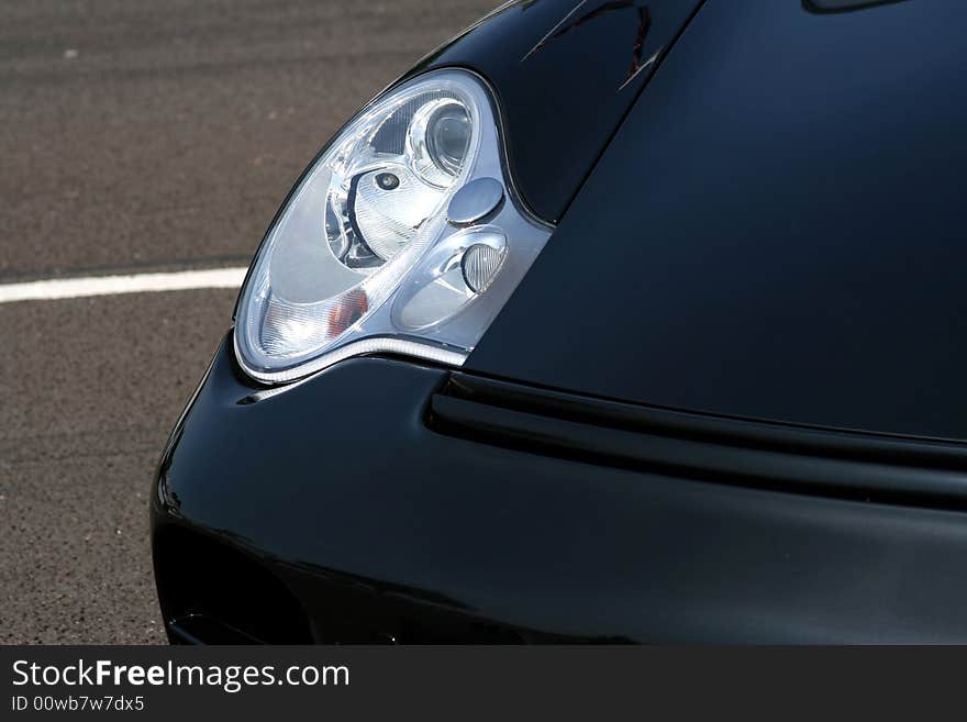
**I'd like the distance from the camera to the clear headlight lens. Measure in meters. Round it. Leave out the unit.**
2.3

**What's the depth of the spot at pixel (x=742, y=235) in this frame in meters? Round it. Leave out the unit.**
2.1

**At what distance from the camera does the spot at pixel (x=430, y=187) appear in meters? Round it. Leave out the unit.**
2.3

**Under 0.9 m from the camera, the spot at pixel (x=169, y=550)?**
no

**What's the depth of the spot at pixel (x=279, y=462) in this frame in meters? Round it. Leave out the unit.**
2.0

